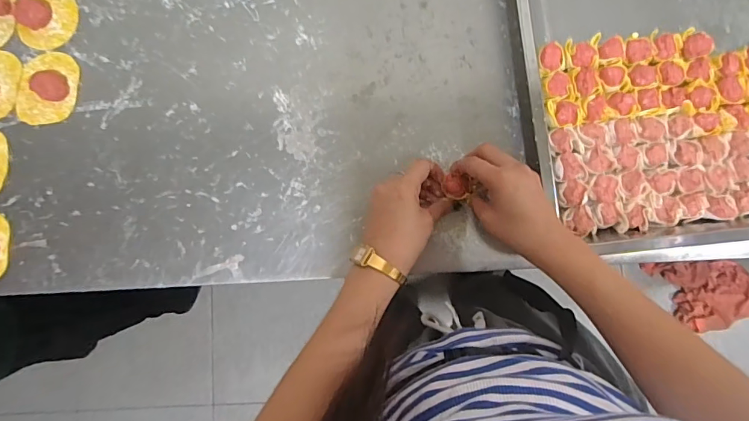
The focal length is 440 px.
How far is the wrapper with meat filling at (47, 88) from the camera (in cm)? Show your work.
Edge pixels: (47, 52), (47, 125)
Actual span ≈ 8.7 cm
Apparent span = 125 - 52 = 73 px
Depth = focal length × actual span / apparent span = 440 × 8.7 / 73 = 52.4 cm
